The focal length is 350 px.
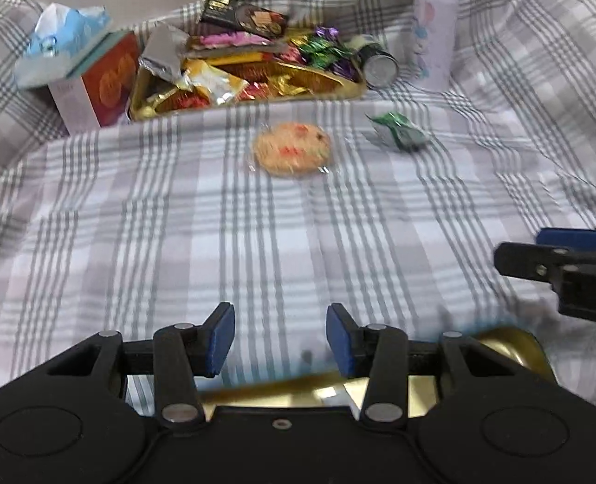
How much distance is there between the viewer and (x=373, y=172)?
1.088 ft

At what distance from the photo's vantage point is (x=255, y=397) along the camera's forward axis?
8.98 inches

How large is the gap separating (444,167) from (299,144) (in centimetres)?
15.5

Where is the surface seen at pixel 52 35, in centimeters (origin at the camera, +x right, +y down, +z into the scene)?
(-29.3, -24.7, 28.0)

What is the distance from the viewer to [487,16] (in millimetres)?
399

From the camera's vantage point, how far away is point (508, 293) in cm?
25.2

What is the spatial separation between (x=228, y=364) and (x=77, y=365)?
16.1cm

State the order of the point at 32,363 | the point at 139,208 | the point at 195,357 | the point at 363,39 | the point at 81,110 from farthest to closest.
1. the point at 363,39
2. the point at 81,110
3. the point at 139,208
4. the point at 32,363
5. the point at 195,357

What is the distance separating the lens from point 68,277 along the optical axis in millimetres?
258

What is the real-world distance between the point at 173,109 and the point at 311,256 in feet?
0.83

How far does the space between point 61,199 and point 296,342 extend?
291mm

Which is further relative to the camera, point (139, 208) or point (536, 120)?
point (536, 120)

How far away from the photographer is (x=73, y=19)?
30.4cm

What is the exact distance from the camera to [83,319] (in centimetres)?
23.5

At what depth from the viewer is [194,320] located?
0.798ft

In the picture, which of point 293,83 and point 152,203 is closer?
point 152,203

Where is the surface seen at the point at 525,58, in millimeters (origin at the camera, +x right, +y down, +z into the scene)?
(319, -248, 351)

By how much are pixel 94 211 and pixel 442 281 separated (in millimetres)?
327

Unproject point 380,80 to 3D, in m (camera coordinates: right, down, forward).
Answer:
(0.116, -0.221, 0.431)

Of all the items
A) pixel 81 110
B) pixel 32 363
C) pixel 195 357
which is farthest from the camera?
pixel 81 110

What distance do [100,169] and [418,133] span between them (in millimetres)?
348

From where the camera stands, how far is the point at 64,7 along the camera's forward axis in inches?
11.91

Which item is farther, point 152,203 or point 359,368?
point 152,203
